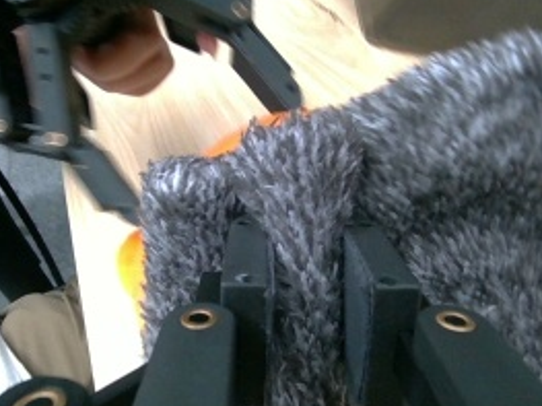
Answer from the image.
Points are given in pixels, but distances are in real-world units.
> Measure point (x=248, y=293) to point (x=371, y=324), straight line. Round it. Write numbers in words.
two centimetres
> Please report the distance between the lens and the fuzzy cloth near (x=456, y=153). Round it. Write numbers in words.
nine centimetres
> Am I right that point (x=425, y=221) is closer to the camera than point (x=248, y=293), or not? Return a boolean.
false
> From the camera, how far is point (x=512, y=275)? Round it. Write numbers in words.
ten centimetres
